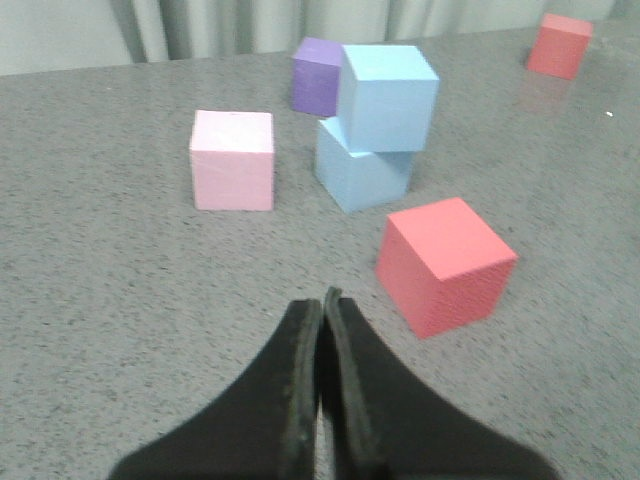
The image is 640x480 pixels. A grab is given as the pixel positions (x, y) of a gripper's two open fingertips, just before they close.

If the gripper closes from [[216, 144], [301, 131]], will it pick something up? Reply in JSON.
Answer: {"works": false, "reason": "finger_hits_object"}

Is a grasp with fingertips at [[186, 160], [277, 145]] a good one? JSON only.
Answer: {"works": true}

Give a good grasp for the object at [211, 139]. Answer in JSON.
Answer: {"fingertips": [[183, 160], [284, 163]]}

